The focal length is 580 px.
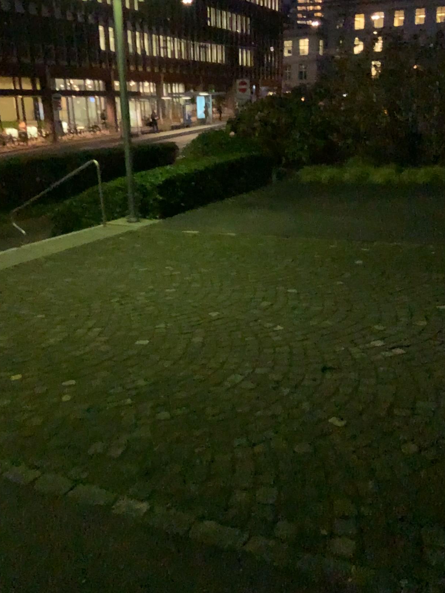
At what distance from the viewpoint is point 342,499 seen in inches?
94.1

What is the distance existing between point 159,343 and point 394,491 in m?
2.09

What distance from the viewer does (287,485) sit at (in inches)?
98.1

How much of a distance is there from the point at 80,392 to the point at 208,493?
49.7 inches

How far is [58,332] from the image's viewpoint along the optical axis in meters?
4.40

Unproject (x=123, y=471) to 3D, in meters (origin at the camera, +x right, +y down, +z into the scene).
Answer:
(-0.45, 0.79, 2.63)

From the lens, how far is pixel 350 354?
3.80m

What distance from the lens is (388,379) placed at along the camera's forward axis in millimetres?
3425

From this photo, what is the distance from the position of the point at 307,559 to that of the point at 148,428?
1.17 meters

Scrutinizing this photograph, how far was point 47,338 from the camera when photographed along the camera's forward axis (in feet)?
14.1

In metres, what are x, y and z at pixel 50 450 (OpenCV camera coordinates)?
(-0.84, 0.75, 2.83)

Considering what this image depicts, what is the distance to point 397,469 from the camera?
2562 mm

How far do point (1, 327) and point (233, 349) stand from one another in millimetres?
1937

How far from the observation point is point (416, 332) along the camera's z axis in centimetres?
411

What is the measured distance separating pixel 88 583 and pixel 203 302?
10.2ft

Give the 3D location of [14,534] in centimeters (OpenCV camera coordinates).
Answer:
(-80, 92, 224)

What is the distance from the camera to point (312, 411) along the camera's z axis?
309 cm

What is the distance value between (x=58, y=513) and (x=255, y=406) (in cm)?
120
